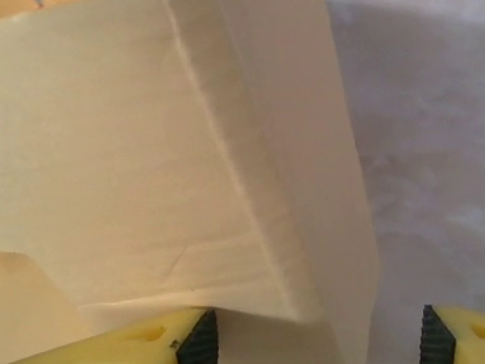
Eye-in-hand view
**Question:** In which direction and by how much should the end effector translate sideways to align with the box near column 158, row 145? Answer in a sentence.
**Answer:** The off-center distance of the box near column 158, row 145 from the gripper centerline is 1in left.

